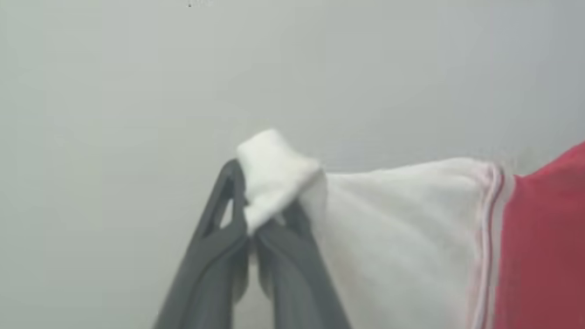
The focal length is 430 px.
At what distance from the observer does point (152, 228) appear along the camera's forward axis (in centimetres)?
64.7

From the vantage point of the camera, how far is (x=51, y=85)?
55.8 centimetres

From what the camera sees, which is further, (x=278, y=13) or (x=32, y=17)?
(x=278, y=13)

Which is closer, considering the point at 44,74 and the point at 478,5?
the point at 44,74

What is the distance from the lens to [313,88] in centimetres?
69.4

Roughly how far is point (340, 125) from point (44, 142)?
1.489ft

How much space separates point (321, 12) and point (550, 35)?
0.50 meters

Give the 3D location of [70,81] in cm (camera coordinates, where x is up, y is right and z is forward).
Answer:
(11.5, -30.9, 56.5)

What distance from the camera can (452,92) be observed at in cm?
79.4

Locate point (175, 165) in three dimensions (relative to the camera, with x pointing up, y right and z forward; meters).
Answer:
(-0.001, -0.178, 0.641)

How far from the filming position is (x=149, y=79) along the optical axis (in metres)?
0.60

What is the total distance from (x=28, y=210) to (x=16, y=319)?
0.17 m

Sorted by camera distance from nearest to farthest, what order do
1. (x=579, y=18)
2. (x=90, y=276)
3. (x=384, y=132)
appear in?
(x=90, y=276) < (x=384, y=132) < (x=579, y=18)

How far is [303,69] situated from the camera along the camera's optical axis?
682 mm

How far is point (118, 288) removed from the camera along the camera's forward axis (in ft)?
2.12

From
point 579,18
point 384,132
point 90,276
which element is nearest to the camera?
point 90,276

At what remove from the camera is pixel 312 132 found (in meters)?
0.71

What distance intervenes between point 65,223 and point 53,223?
0.054ft

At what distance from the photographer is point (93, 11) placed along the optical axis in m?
0.56

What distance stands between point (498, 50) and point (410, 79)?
20.2cm

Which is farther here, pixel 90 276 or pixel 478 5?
pixel 478 5

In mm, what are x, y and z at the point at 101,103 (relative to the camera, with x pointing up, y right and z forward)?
(87, -272, 586)

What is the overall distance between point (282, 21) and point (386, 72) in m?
0.21
